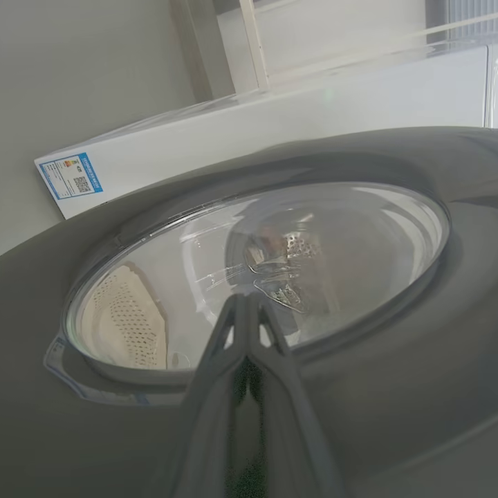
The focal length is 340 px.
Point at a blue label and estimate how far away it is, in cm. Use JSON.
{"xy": [71, 175], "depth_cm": 60.0}
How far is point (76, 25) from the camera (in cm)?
67.5
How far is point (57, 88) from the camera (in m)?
0.620
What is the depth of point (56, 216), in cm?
59.3
